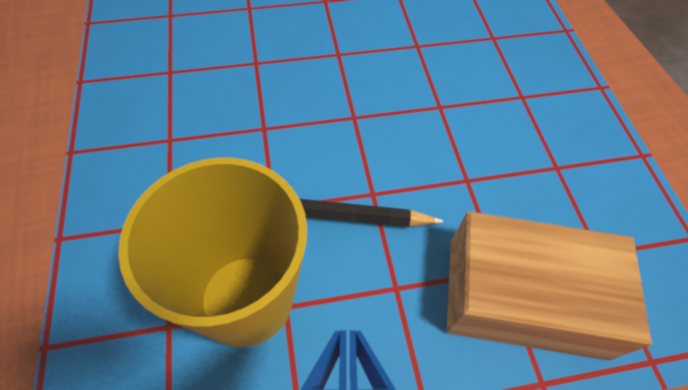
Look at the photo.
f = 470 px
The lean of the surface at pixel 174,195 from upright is 8°.
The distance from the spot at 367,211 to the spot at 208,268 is 3 in.
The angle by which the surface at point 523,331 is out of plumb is 0°.
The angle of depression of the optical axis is 60°.
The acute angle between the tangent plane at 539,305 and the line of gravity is 90°.
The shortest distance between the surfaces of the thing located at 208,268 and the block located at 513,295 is 3 in.
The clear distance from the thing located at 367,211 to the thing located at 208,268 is 1 in.
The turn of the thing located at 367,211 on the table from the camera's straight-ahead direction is 88°.
